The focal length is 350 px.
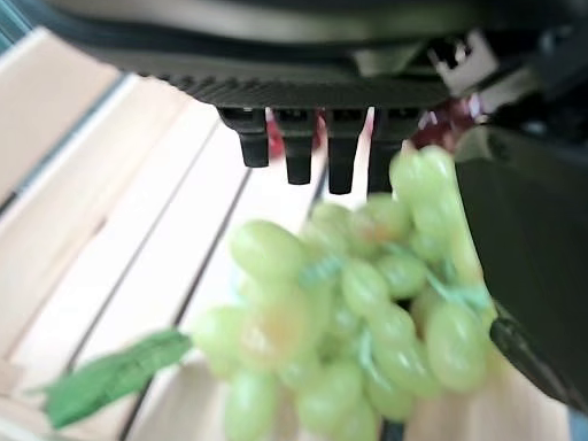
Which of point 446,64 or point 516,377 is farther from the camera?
point 516,377

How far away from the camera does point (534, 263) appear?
65 mm

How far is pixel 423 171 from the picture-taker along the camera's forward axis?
0.446 feet

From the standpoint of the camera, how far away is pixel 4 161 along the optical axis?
24.7cm

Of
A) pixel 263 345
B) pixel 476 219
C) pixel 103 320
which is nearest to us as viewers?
pixel 476 219

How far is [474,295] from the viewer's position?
0.122 metres

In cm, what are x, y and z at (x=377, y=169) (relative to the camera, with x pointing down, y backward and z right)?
(-2.1, -13.6, 3.3)

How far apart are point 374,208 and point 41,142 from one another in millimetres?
252

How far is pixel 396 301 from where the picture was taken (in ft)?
0.442

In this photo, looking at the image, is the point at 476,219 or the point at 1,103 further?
the point at 1,103

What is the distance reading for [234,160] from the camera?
0.260 meters

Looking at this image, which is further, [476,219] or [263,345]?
[263,345]

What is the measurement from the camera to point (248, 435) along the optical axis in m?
0.137

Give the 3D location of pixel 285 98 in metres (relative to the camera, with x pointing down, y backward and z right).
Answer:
(-0.027, -0.076, -0.002)

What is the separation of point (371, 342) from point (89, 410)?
0.393 ft

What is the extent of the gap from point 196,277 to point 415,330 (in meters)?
0.131

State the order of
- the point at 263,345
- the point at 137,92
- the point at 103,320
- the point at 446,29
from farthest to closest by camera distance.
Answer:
the point at 137,92, the point at 103,320, the point at 263,345, the point at 446,29

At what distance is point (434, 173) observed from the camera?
13.4 cm

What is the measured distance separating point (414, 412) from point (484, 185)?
0.349ft

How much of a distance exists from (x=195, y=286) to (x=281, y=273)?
9.8cm

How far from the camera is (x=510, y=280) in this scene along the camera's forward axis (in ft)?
0.237

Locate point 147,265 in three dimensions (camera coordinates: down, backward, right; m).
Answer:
(0.029, -0.229, -0.093)

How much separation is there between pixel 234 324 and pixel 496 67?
119 millimetres
